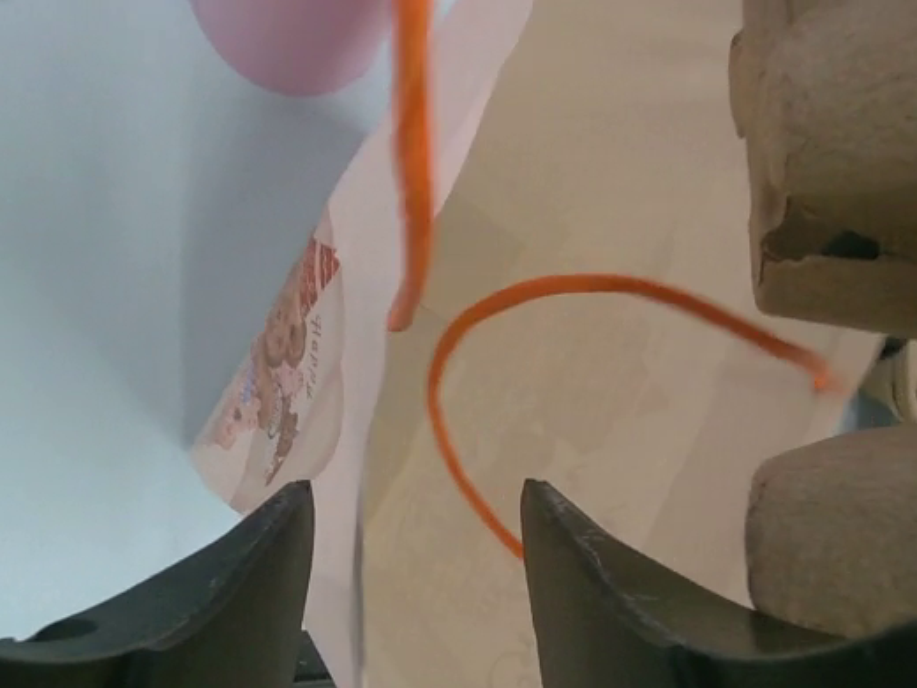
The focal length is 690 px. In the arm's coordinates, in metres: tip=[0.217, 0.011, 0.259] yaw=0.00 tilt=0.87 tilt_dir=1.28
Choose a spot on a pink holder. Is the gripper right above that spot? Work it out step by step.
Pink holder: pixel (300, 44)
Spot straight below the gripper: (287, 427)
Gap right in the picture ~ 0.002 m
Gap up in the picture ~ 0.179 m
Picture right, in the arm's axes = (cos(yaw), sin(yaw)) = (cos(0.00), sin(0.00)) = (1.000, 0.000)
Picture up, in the arm's axes = (-sin(yaw), cos(yaw)) = (0.000, 1.000)
Move = gap right * picture right + gap up * picture up = 0.002 * (1.000, 0.000) + 0.179 * (0.000, 1.000) = (0.002, 0.179) m
Goal = tip + move = (0.217, 0.011) + (0.002, 0.179) = (0.219, 0.190) m
Distance to move = sqrt(0.002**2 + 0.179**2) = 0.179 m
Lined up (within 0.02 m)? 0.179 >= 0.02, so no
